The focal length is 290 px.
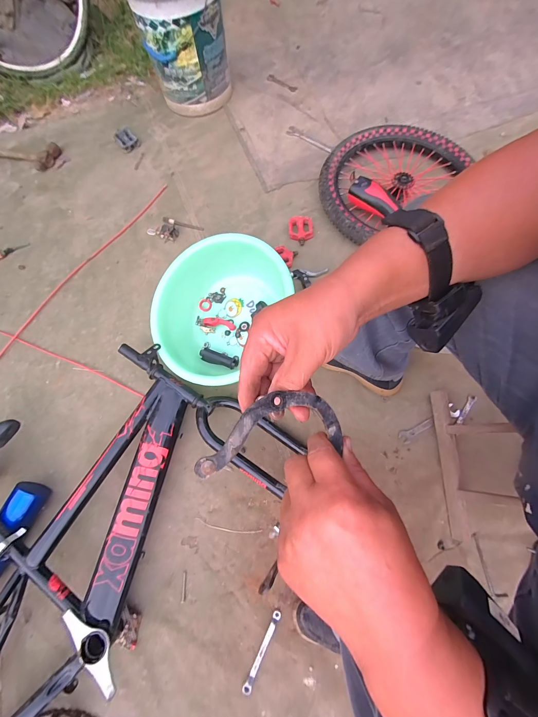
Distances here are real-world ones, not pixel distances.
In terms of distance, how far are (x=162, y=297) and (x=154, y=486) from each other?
443mm

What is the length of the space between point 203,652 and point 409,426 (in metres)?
0.642

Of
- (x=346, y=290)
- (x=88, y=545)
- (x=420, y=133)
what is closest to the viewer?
(x=346, y=290)

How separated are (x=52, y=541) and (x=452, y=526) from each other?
0.831 metres

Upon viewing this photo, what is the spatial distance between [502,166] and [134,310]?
83.3 cm

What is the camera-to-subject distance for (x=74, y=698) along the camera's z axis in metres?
0.547

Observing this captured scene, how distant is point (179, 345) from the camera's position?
738mm

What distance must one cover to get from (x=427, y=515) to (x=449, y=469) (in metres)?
0.112

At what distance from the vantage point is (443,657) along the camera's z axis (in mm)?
157

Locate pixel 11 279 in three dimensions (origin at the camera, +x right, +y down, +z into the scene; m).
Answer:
(-0.786, -0.242, 0.883)

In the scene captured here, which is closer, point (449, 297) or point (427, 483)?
point (449, 297)

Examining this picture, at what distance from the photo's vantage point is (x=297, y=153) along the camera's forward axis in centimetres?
103.0

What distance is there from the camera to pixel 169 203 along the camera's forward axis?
3.154 feet

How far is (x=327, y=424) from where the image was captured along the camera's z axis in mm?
242

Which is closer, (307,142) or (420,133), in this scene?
(420,133)

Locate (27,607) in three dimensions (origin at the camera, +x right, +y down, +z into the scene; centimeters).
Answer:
(-50.5, 51.9, 60.5)

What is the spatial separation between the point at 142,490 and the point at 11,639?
0.367 meters

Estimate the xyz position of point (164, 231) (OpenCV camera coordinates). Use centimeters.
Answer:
(-33.5, -40.7, 92.7)

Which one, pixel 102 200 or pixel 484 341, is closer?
pixel 484 341

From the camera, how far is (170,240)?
0.919 metres

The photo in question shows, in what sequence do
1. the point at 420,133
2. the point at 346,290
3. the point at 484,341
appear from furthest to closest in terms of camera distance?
the point at 420,133
the point at 484,341
the point at 346,290

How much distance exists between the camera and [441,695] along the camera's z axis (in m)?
0.149

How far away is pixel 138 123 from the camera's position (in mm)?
1122
